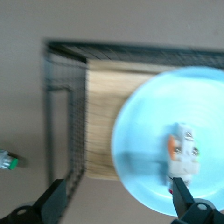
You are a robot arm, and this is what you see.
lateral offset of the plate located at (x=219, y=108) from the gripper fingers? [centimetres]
11.6 cm to the right
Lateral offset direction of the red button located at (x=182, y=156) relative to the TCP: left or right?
right
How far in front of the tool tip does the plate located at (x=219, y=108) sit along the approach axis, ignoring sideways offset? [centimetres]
roughly 5.9 cm
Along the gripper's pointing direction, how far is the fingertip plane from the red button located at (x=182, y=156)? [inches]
roughly 1.2 in
